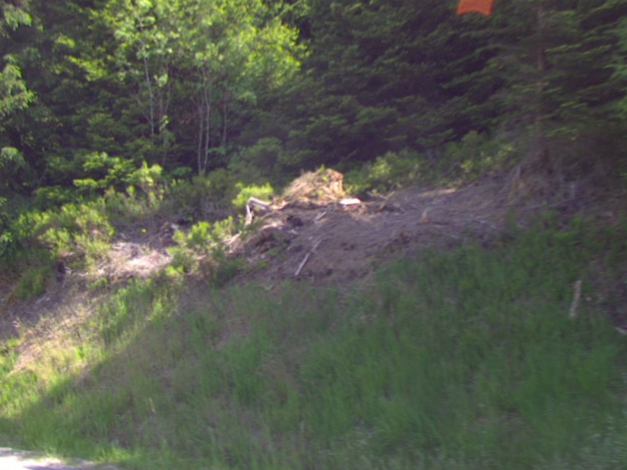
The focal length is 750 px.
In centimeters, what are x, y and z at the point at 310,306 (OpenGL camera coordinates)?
(-6, -94, -1026)

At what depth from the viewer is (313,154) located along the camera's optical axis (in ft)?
49.2

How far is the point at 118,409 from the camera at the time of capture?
10030 millimetres

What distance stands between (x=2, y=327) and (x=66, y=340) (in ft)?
7.42

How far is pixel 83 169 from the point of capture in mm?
15780

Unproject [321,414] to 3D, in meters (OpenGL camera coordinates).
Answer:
(0.08, -1.96, -8.41)

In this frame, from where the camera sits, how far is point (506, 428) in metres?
7.39

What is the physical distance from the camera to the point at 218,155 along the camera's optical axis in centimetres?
1801

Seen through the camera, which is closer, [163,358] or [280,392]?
[280,392]

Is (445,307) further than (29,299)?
No

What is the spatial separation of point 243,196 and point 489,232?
4.75 m

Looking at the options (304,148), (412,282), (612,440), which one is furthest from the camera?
(304,148)

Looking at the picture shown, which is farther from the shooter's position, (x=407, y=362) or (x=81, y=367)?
(x=81, y=367)

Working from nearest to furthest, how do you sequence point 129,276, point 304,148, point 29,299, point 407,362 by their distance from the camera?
point 407,362 → point 129,276 → point 29,299 → point 304,148

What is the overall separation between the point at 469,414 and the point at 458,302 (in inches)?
64.1

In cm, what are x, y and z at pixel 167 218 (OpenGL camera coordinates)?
(-292, 34, -1485)

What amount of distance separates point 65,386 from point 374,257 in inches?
196

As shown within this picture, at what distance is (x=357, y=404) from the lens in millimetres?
8384

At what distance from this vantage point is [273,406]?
892 cm

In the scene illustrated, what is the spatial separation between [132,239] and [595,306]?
8.55 m

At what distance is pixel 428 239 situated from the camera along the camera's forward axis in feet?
33.4

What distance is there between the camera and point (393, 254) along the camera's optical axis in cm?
1023

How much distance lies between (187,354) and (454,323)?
3898 mm
